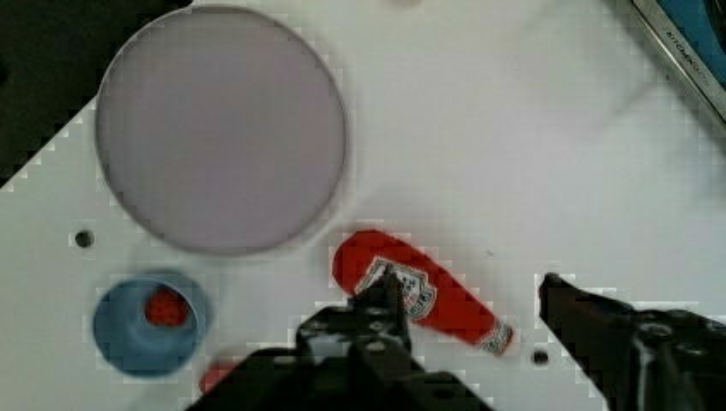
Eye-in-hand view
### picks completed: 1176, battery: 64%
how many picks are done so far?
1176 picks have been completed so far.

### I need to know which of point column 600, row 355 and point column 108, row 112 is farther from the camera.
point column 108, row 112

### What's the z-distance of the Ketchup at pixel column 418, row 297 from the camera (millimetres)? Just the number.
508

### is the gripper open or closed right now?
The gripper is open.

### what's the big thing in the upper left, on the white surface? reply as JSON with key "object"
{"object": "round light purple-grey plate"}

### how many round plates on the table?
just one

